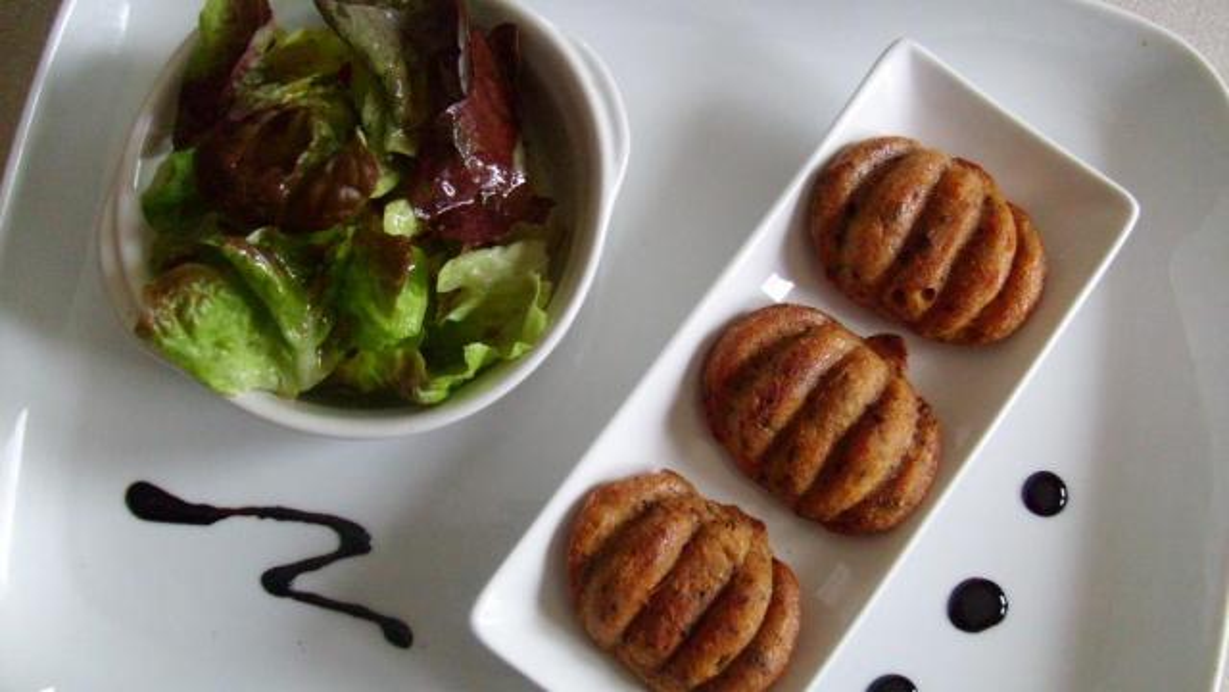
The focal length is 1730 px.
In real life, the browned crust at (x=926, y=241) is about 5.1 centimeters long.
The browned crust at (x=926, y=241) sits 34.9 centimeters from the camera.
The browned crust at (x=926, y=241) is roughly 3.5 centimeters across.
